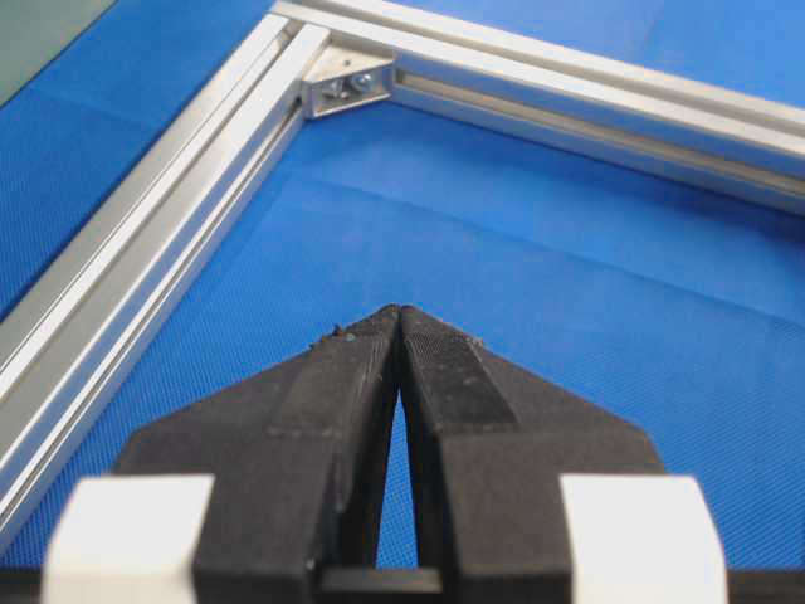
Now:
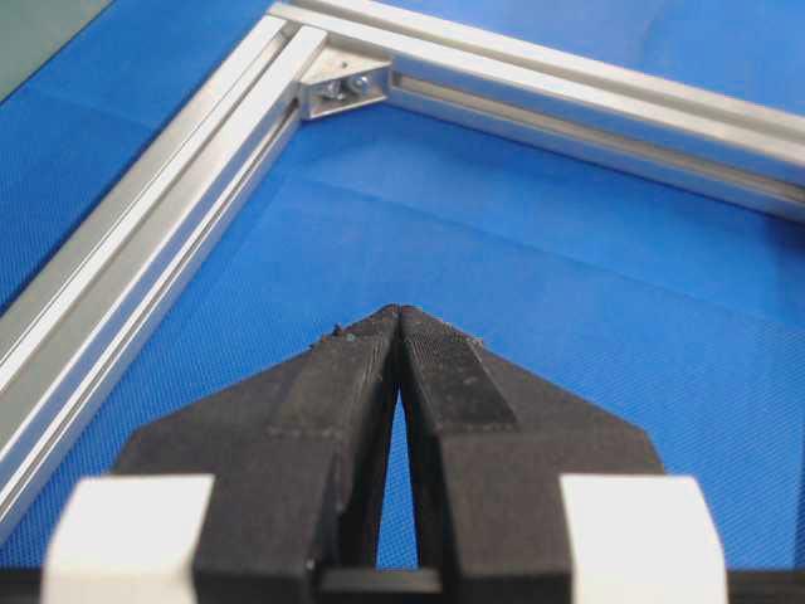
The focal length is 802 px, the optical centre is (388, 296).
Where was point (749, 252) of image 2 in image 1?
[756, 248]
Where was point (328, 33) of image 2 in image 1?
[331, 31]
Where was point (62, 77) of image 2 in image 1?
[64, 78]
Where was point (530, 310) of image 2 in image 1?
[534, 308]
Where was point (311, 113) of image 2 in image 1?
[314, 112]
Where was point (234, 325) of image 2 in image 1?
[237, 326]
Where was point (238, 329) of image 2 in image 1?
[241, 330]
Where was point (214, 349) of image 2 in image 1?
[217, 350]
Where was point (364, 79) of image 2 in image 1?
[367, 77]
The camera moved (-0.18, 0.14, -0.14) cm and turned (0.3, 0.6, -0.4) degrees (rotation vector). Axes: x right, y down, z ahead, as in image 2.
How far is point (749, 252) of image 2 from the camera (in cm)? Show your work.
Match in image 1: (756, 248)
Lens distortion: small
Corrected for the turn = (756, 248) rotated by (-0.3, -0.6, 0.4) degrees = (746, 255)
Shift in x = 746 − 749 = -3 px, too small to triangulate
Depth by eye ≈ 31.0 cm
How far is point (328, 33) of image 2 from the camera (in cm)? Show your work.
Match in image 1: (331, 31)
Lens distortion: small
Corrected for the turn = (331, 31) rotated by (-0.3, -0.6, 0.4) degrees = (324, 35)
Shift in x = 324 − 328 = -4 px, too small to triangulate
Depth by eye ≈ 35.5 cm
